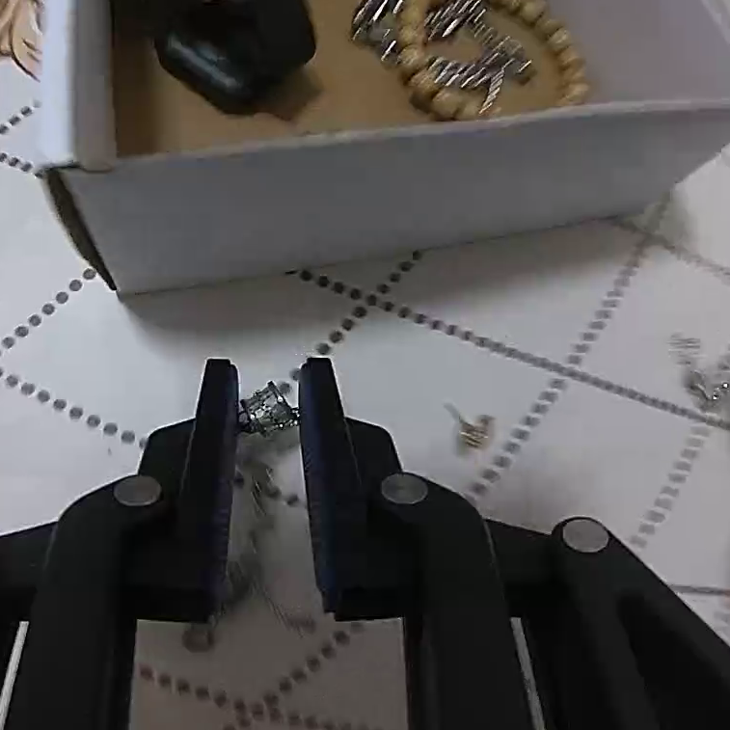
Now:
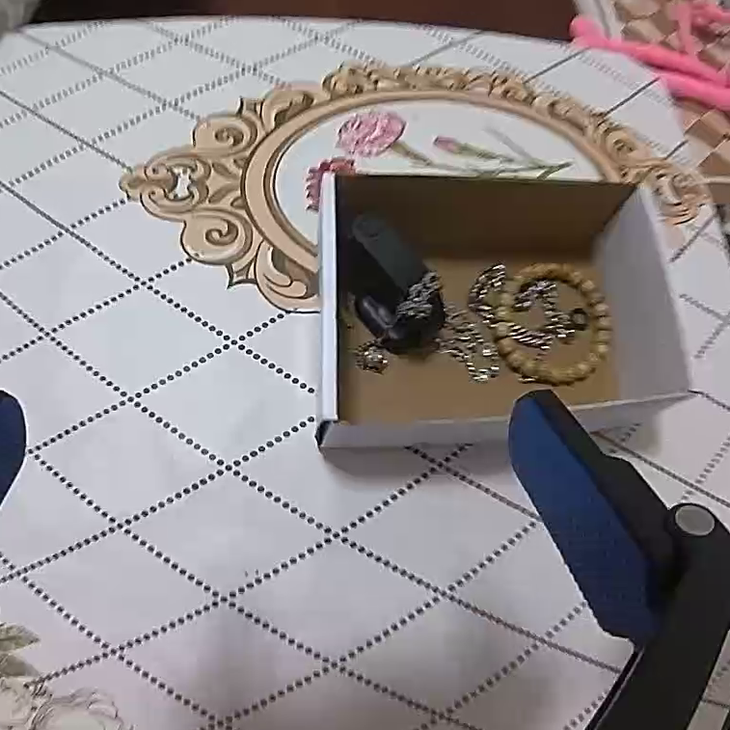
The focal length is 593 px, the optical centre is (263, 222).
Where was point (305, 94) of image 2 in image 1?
out of view
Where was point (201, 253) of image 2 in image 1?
out of view
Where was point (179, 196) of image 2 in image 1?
out of view
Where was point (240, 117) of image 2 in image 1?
out of view
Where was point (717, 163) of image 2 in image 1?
out of view
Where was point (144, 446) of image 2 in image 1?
out of view
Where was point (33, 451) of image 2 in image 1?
out of view
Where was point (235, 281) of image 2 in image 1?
out of view
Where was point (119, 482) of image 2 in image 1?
out of view
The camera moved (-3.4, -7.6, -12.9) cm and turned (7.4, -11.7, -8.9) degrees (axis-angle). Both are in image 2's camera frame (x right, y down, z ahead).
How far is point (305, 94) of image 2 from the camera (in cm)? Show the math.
In image 1: out of view, so can't triangulate
Estimated depth ≈ 40.7 cm
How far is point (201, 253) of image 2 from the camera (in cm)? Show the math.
In image 1: out of view, so can't triangulate
Estimated depth ≈ 34.4 cm
